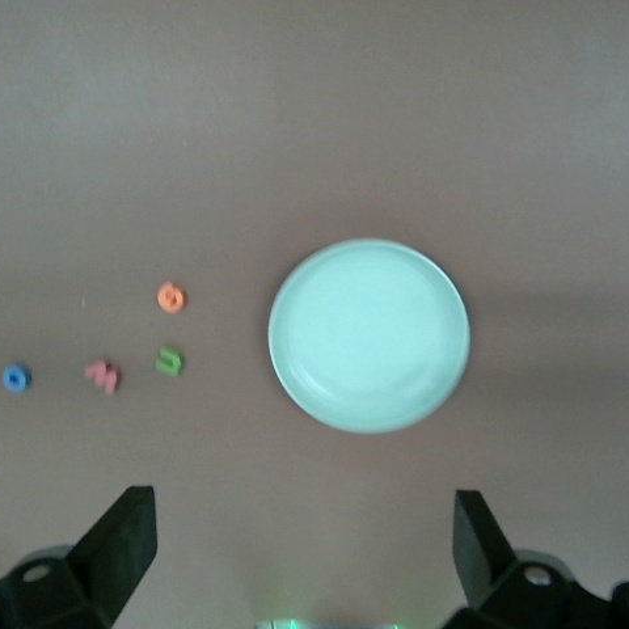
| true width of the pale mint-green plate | 20 centimeters. |
